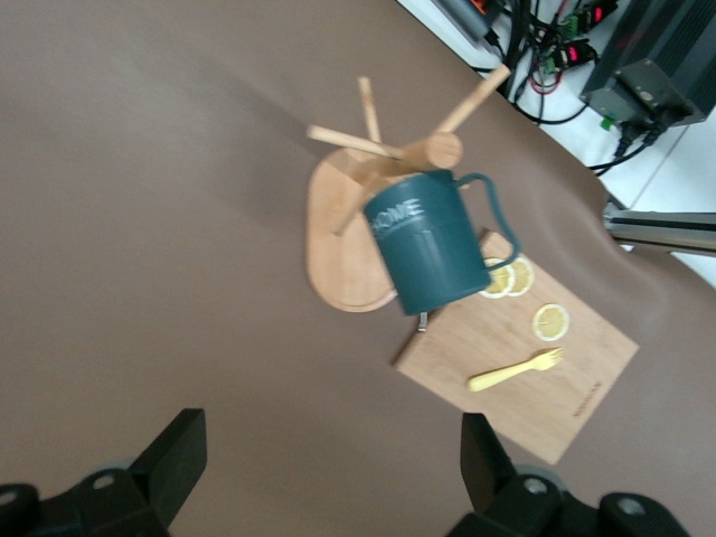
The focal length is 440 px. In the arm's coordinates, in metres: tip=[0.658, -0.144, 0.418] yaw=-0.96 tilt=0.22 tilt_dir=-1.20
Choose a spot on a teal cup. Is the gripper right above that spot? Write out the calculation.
Teal cup: at (418, 220)
Where the gripper would land: (285, 278)
Offset right in the picture ~ 0.087 m
Offset up in the picture ~ 0.077 m
Picture right, in the arm's axes = (cos(yaw), sin(yaw)) = (cos(-0.96), sin(-0.96)) = (0.574, -0.819)
Picture up, in the arm's axes = (-sin(yaw), cos(yaw)) = (0.819, 0.574)
Move = offset right * picture right + offset up * picture up = 0.087 * (0.574, -0.819) + 0.077 * (0.819, 0.574) = (0.113, -0.027) m
New position = tip + move = (0.658, -0.144) + (0.113, -0.027) = (0.771, -0.171) m
Length of the move = sqrt(0.113**2 + (-0.027)**2) = 0.116 m
Lined up (within 0.02 m)? 0.116 >= 0.02, so no
